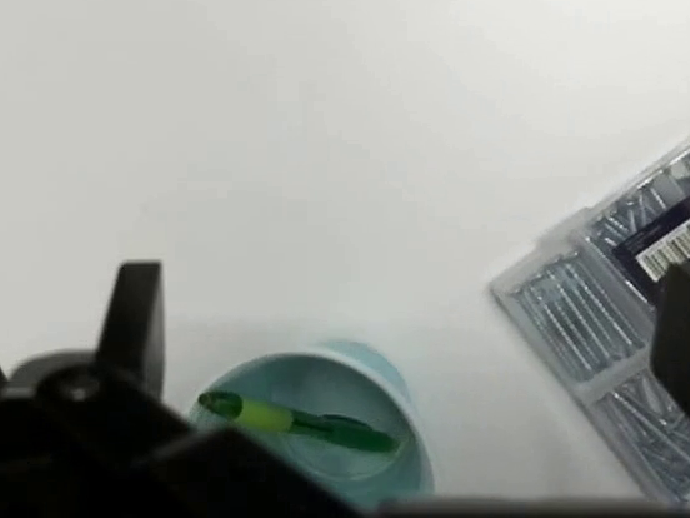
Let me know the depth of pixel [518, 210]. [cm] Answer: Approximately 41.2 cm.
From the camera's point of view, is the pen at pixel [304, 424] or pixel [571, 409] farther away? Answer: Pixel [571, 409].
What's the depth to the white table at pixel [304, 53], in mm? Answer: Approximately 420 mm.
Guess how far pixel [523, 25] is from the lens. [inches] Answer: Approximately 16.0 in.
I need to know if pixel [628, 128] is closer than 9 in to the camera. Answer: No.
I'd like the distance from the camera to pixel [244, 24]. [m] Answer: Approximately 0.423 m.
